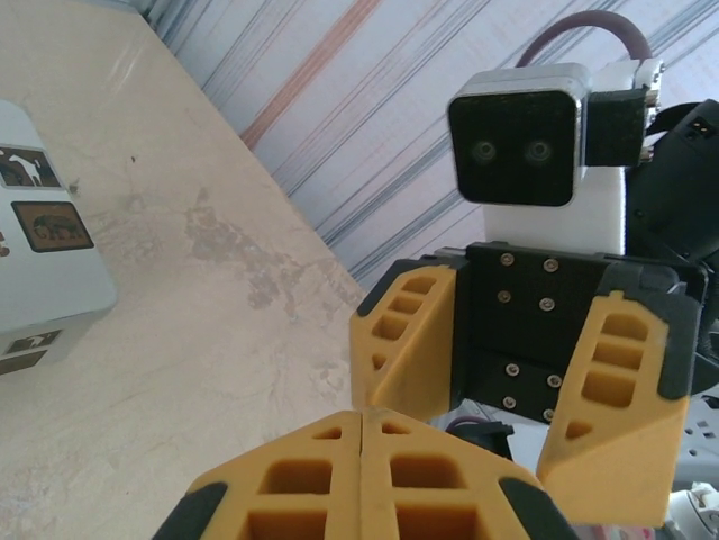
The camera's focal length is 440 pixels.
Input: For this image, determine the depth of the spot at pixel (298, 421). Round it.
Output: 18 in
Input: Give me the depth of the spot at pixel (37, 60). Round it.
Output: 19 in
Input: Is the distance from the camera to the spot at pixel (642, 423) smaller than the distance from the camera to the spot at pixel (93, 89)? Write 1 for yes and 0 for no.
Output: 1
